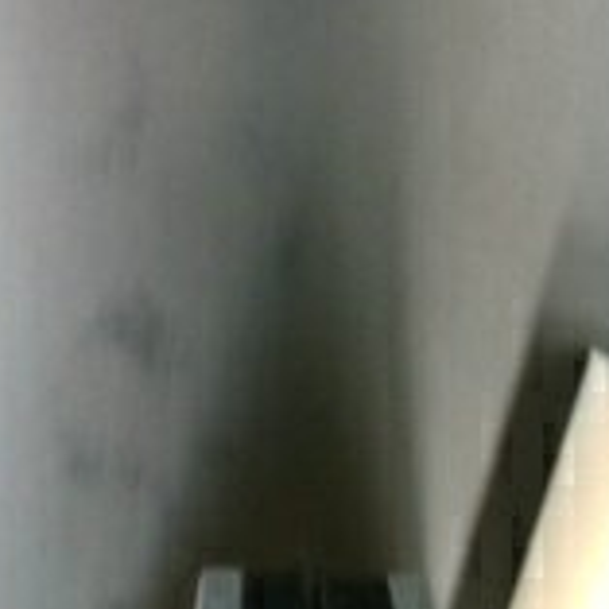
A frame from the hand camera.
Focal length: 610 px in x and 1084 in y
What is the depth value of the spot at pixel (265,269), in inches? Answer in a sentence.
Relative to the camera, the spot at pixel (265,269) sits at a depth of 6.3 inches.

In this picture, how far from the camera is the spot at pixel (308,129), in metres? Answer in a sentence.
Seen from the camera, the spot at pixel (308,129) lies at a depth of 0.151 metres.

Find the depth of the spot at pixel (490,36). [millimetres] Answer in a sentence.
The z-distance from the camera to the spot at pixel (490,36) is 149 millimetres.

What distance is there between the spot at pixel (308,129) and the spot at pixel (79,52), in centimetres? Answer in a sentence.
From the spot at pixel (308,129) to the spot at pixel (79,52) it is 5.6 centimetres.

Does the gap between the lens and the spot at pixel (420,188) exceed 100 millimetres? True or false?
true

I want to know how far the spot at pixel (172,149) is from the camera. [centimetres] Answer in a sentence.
In this image, the depth of the spot at pixel (172,149) is roughly 15.0 centimetres.

